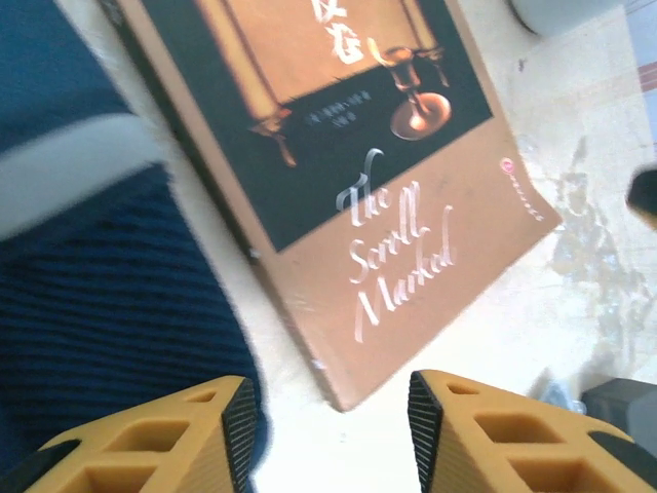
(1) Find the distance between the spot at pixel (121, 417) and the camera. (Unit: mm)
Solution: roughly 71 millimeters
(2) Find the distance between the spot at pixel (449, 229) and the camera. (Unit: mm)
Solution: roughly 172 millimeters
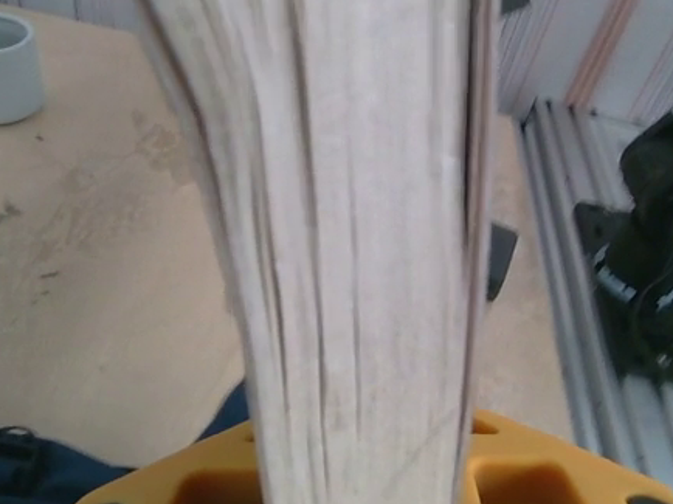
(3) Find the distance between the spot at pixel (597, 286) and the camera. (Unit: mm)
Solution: roughly 514 millimeters
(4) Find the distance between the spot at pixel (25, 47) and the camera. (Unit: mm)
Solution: roughly 505 millimeters
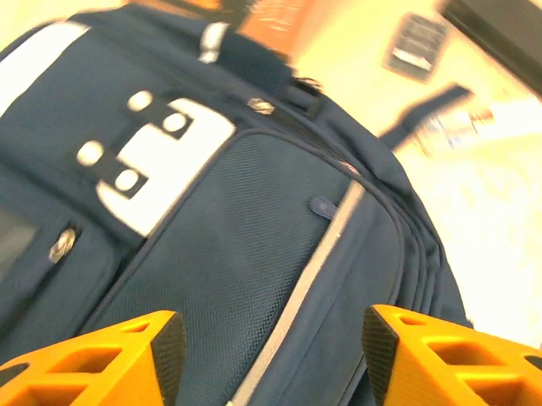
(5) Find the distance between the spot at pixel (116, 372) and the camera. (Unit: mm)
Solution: roughly 61 millimeters
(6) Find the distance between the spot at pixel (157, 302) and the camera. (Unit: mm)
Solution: roughly 210 millimeters
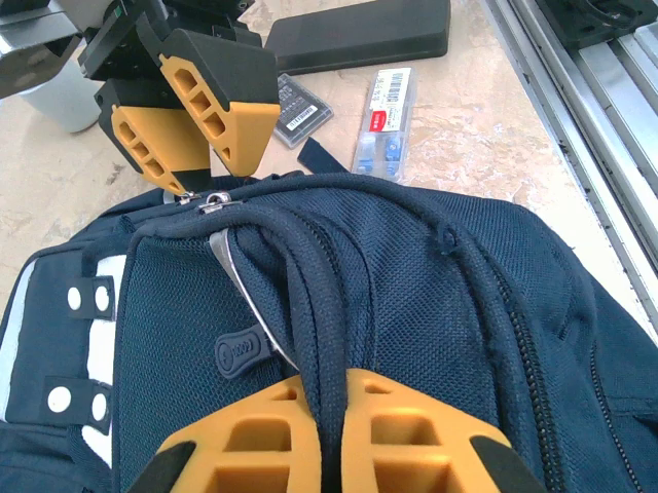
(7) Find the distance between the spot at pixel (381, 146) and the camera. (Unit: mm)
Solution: roughly 344 millimeters
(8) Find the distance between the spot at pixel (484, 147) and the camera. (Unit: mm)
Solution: roughly 329 millimeters
